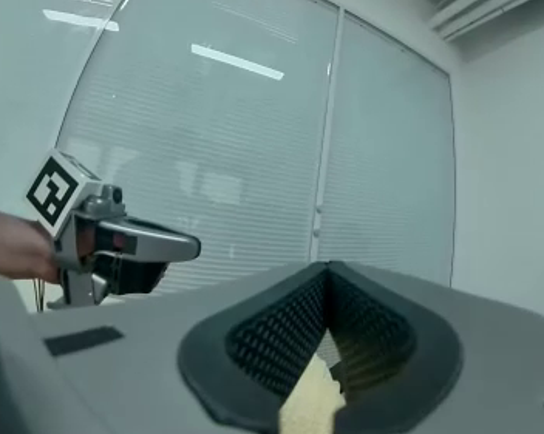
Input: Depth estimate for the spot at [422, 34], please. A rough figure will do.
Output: The depth is 119 cm.
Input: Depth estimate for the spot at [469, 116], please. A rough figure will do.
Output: The depth is 134 cm.
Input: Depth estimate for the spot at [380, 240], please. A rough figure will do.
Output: The depth is 116 cm.
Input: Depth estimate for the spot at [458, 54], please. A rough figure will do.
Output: The depth is 132 cm.
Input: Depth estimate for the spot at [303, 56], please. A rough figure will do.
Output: The depth is 98 cm.
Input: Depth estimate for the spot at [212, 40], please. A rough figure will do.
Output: The depth is 87 cm.
